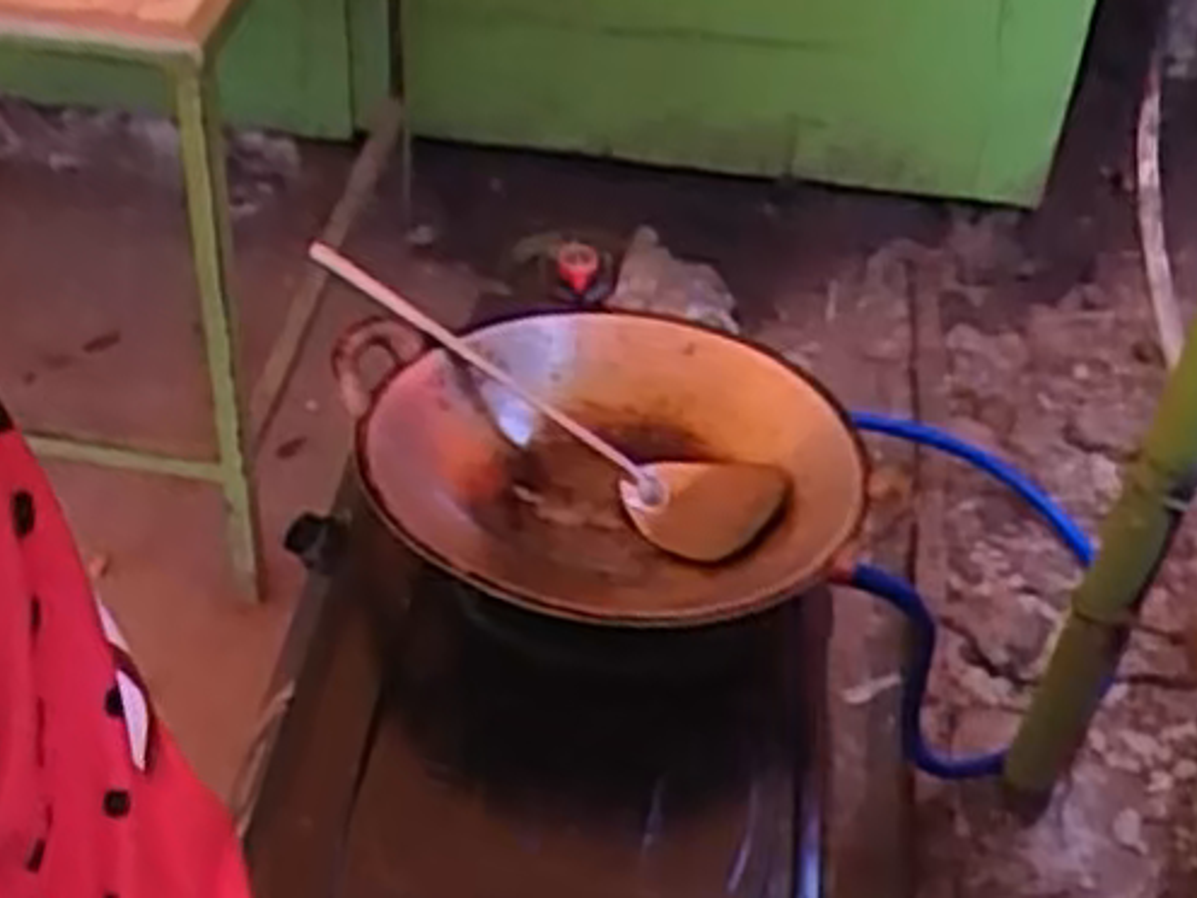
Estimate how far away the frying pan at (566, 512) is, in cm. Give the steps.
Edge pixels: (356, 459), (867, 463)
True size ≈ 34.7 cm
Size in pixels = √((867 - 356)² + (463 - 459)²) = 511 px
Focal length ≈ 1620 px
Distance = focal length · true size / size in pixels = 1620 · 34.7 / 511 = 110.0 cm
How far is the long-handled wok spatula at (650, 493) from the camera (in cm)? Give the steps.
Edge pixels: (308, 253), (788, 493)
True size ≈ 37.8 cm
Size in pixels = √((788 - 308)² + (493 - 253)²) = 537 px
Distance = focal length · true size / size in pixels = 1620 · 37.8 / 537 = 114.0 cm
